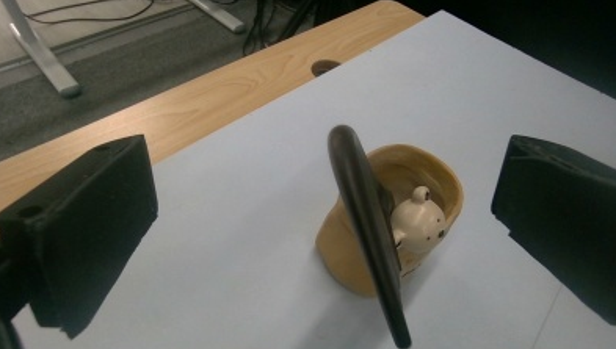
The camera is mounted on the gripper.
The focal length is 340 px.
If I'm looking through this camera, how far away is the point at (x=260, y=158)?
Options: 28.2 inches | 12.0 inches | 7.9 inches | 18.4 inches
Answer: 12.0 inches
Please report the distance between the lens and the point at (x=447, y=118).
Options: 60.4 inches | 14.9 inches | 30.0 inches | 121.5 inches
Answer: 14.9 inches
how about the point at (x=594, y=119), is it farther than 7.7 inches from the camera
Options: Yes | No
Answer: Yes
In terms of depth, which comes first from the camera: the point at (x=240, y=50) or the point at (x=312, y=169)?
Options: the point at (x=240, y=50) | the point at (x=312, y=169)
Answer: the point at (x=312, y=169)
Work out how far the point at (x=344, y=210) is from the camera's viewpoint.
Options: 8.1 inches | 16.8 inches
Answer: 8.1 inches
depth from camera for the point at (x=193, y=266)
Options: 15.7 inches | 9.3 inches | 26.5 inches
Answer: 9.3 inches
